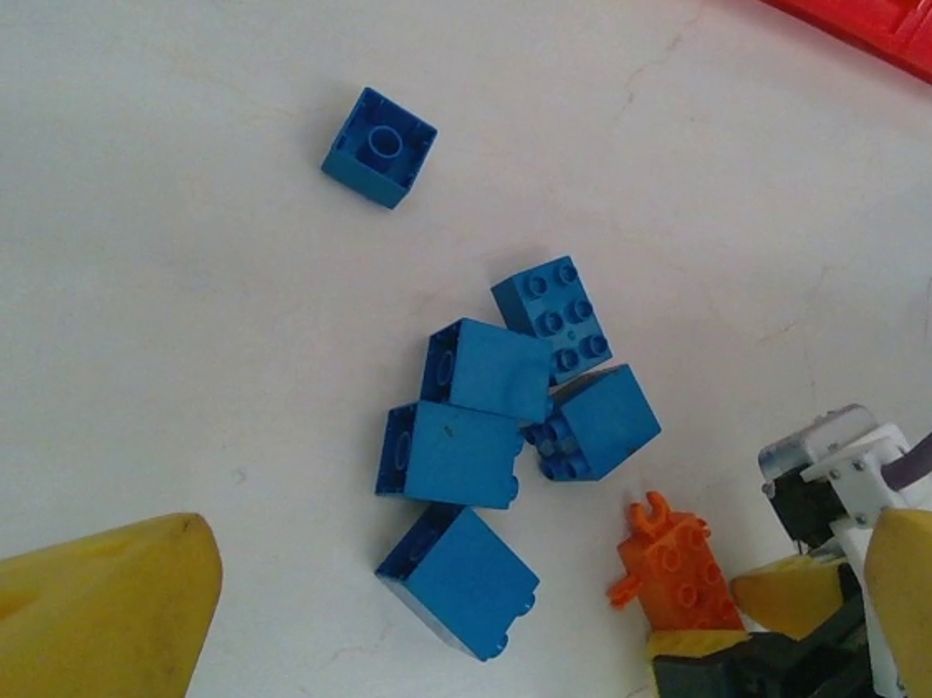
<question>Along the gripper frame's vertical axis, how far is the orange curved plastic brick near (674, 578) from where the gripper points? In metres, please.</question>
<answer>0.145 m down.</answer>
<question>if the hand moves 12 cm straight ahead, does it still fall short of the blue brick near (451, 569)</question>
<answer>No.</answer>
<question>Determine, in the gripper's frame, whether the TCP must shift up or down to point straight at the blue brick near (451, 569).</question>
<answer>Down.</answer>
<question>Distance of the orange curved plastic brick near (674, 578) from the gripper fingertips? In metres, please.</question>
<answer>Around 0.198 m.</answer>
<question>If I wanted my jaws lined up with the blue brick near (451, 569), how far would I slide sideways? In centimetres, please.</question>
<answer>2.8 cm left.</answer>
